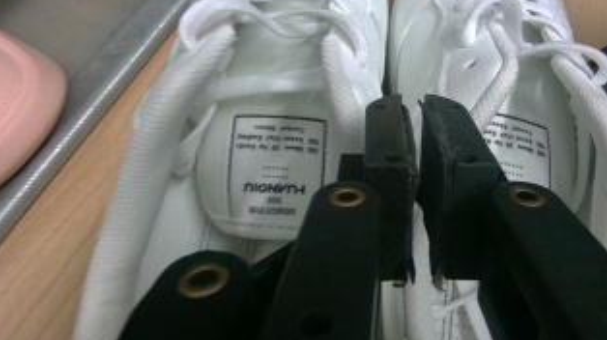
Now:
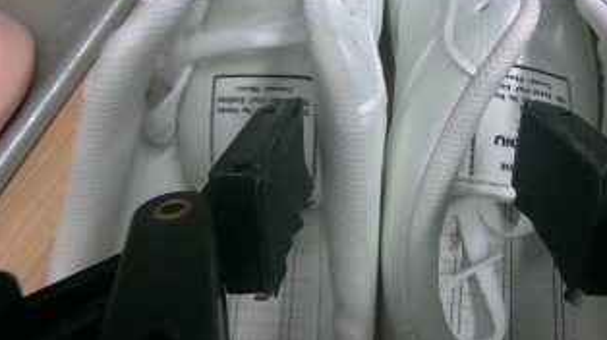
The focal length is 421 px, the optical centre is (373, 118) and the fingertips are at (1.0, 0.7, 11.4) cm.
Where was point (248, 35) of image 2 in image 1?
[270, 81]
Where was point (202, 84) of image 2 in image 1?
[223, 122]
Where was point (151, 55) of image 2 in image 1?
[194, 94]
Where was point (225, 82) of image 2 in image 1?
[244, 121]
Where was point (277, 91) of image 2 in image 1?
[291, 131]
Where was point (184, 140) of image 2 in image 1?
[203, 172]
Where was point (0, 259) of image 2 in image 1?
[14, 282]
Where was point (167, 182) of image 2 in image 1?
[182, 211]
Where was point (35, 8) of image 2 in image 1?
[68, 49]
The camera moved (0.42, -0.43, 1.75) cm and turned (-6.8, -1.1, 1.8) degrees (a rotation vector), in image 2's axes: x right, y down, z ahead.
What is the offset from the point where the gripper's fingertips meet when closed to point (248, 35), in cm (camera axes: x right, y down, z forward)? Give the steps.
In image 1: (270, 81)
Lens distortion: small
Corrected for the turn = (270, 81) rotated by (6.8, 1.1, -1.8) degrees = (275, 33)
Shift in x = 275 − 248 = 27 px
Pixels from centre = 275 − 373 = -98 px
Depth = (focal length × move right − pixels from centre × move ahead) ÷ shift = (421 × 0.42 − (-98) × 1.75) ÷ 27 = (176.82 − (-171.5)) ÷ 27 = 348.32 ÷ 27 = 12.9 cm
Right of the camera = (x − centre x) × depth ÷ focal length = (248 − 373) × 12.9 ÷ 421 = -3.8 cm
Down from the camera = (y − centre y) × depth ÷ focal length = (35 − 118) × 12.9 ÷ 421 = -2.5 cm
Offset = (right, down, depth) − fingertips = (-3.8, -2.5, 12.9) − (1.0, 0.7, 11.4) = (-4.8, -3.2, 1.5) cm
Between the fingers? no
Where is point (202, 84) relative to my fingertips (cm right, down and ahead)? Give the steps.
In image 1: (223, 122)
Lens distortion: small
Corrected for the turn = (223, 122) rotated by (6.8, 1.1, -1.8) degrees = (231, 77)
Shift in x = 231 − 202 = 29 px
Pixels from centre = 231 − 373 = -142 px
Depth = (focal length × move right − pixels from centre × move ahead) ÷ shift = (421 × 0.42 − (-142) × 1.75) ÷ 29 = (176.82 − (-248.5)) ÷ 29 = 425.32 ÷ 29 = 14.7 cm
Right of the camera = (x − centre x) × depth ÷ focal length = (202 − 373) × 14.7 ÷ 421 = -6.0 cm
Down from the camera = (y − centre y) × depth ÷ focal length = (84 − 118) × 14.7 ÷ 421 = -1.2 cm
Offset = (right, down, depth) − fingertips = (-6.0, -1.2, 14.7) − (1.0, 0.7, 11.4) = (-7.0, -1.9, 3.3) cm
Between the fingers? no
